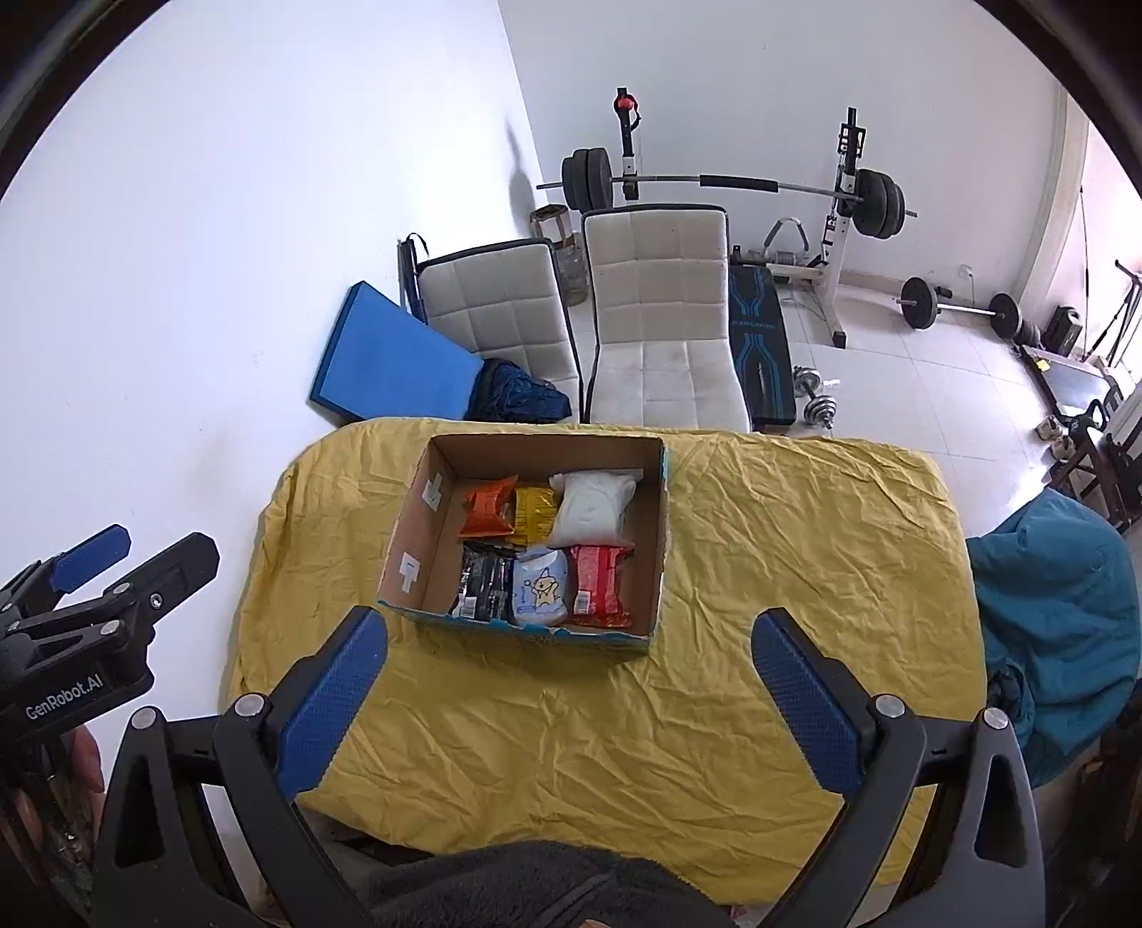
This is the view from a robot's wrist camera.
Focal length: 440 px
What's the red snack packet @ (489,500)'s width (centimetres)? Probably around 6.3 cm.
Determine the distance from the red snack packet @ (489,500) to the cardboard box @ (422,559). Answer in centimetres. I get 12.6 cm.
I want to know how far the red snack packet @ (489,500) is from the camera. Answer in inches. Estimated at 23.0 in.
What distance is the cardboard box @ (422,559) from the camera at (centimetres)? It's 57.9 cm away.
